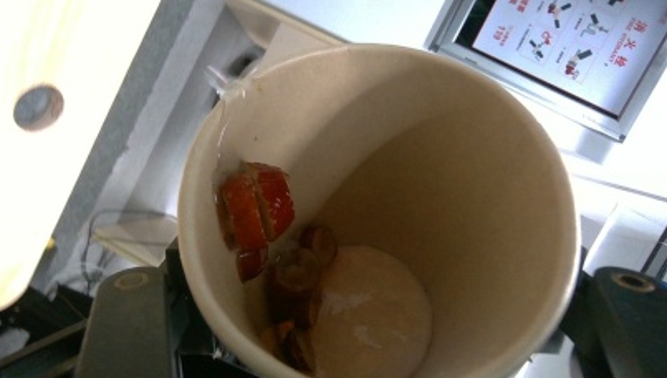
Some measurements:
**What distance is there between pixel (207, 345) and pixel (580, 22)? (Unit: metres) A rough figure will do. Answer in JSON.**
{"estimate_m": 1.8}

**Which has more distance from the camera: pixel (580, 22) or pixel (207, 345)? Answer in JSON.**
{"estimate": "pixel (580, 22)"}

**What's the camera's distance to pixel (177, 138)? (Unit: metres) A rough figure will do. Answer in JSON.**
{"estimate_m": 1.7}

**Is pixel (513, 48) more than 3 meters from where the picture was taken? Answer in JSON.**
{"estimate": false}

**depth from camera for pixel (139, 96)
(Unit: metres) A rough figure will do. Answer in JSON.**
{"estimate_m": 1.4}

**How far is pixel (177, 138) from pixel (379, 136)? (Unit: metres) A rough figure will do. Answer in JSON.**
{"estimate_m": 1.8}

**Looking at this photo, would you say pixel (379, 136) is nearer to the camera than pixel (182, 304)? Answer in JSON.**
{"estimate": false}

